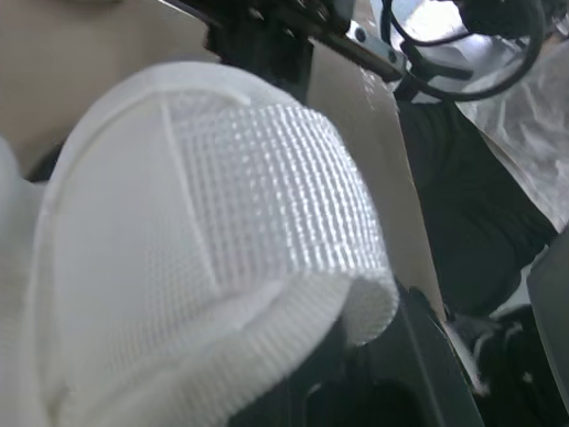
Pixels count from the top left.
Q: Which is nearer to the camera, would you say: the surface at x=532, y=8 or the surface at x=377, y=241?
A: the surface at x=377, y=241
Q: Let me know the depth of the white strap at pixel x=243, y=189. Answer in mm. Say it as you would aloud.
A: fifty-six millimetres
Q: depth from camera for the surface at x=337, y=311
Answer in mm. Say it as you would aloud.
A: sixty-one millimetres
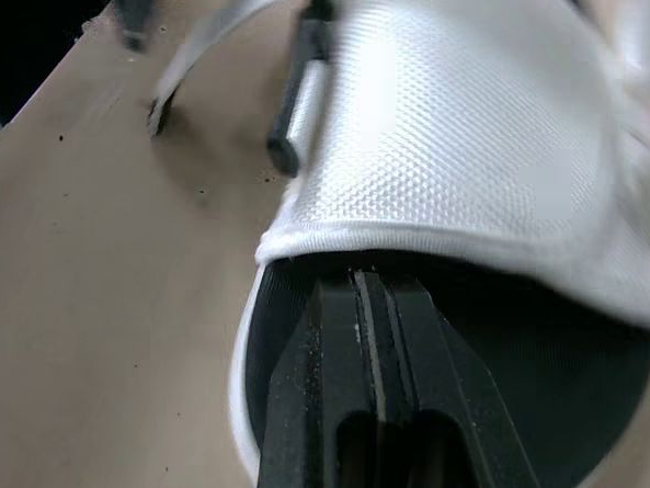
Q: Which is nearer to the camera, would you say: the surface at x=46, y=178 or the surface at x=405, y=11?
A: the surface at x=405, y=11
Q: Let me know the depth of the surface at x=294, y=378. Answer in mm. Say it as you would aloud.
A: sixty-four millimetres
Q: depth from camera for the surface at x=364, y=101
Answer in mm. Say it as you would aloud.
A: ninety-three millimetres
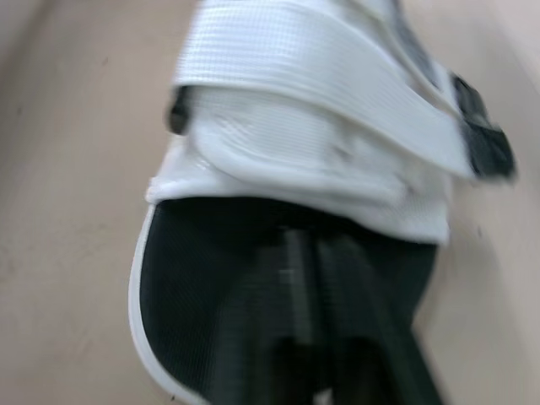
Q: Let me know the depth of the sandal at pixel x=320, y=152. Answer in mm. Say it as you would aloud.
A: eighty-five millimetres
Q: depth from camera for the surface at x=510, y=262
Answer in mm. Say it as you would aloud.
A: one hundred forty millimetres
